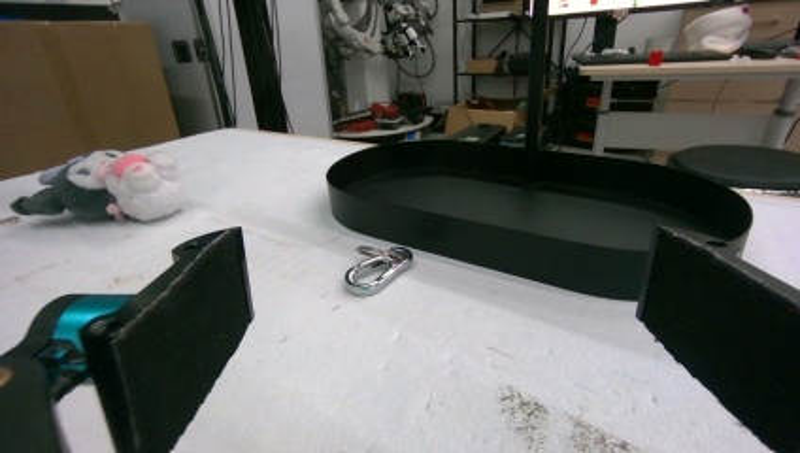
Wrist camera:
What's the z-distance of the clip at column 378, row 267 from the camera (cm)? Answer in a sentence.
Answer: The distance from the camera to the clip at column 378, row 267 is 25.4 cm.
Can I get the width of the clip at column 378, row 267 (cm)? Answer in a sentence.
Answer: The estimated width of the clip at column 378, row 267 is 3.5 cm.
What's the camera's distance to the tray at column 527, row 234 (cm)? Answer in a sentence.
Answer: The estimated depth of the tray at column 527, row 234 from the camera is 22.2 cm.
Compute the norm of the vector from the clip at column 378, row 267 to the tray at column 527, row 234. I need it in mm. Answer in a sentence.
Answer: Between the clip at column 378, row 267 and the tray at column 527, row 234, the distance is 91 mm.
